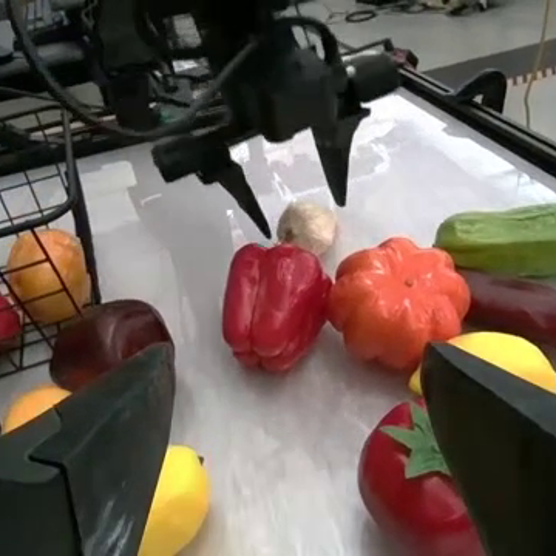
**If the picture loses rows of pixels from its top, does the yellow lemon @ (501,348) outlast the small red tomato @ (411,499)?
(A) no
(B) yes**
A

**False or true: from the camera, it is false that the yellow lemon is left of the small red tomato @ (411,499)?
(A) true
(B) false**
A

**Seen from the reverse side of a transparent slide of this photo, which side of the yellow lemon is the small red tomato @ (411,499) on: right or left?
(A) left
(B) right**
B

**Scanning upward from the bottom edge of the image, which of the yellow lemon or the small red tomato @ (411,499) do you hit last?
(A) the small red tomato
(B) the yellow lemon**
B

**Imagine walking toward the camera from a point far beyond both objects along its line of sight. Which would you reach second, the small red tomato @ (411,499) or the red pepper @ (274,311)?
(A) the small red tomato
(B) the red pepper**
A

